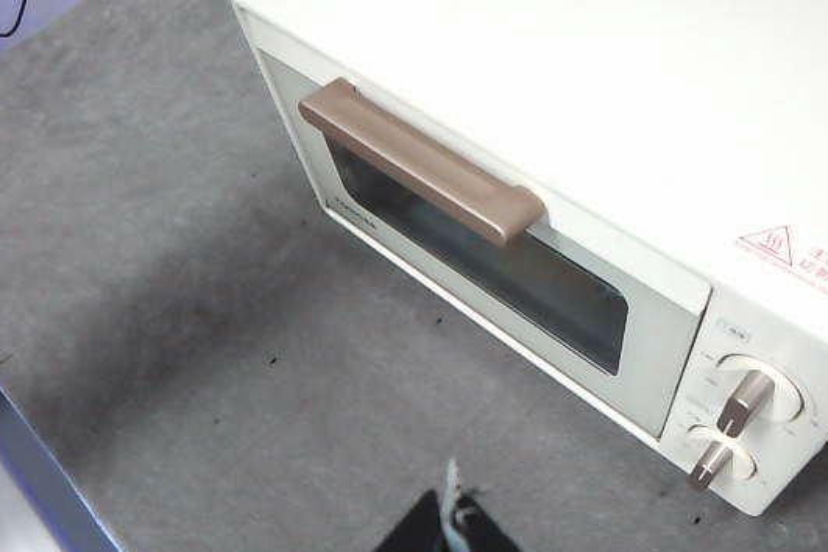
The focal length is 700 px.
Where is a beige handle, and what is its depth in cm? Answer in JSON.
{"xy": [496, 209], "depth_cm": 29.6}
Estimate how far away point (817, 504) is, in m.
0.412
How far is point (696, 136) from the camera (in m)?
0.289
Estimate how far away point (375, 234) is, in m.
0.493
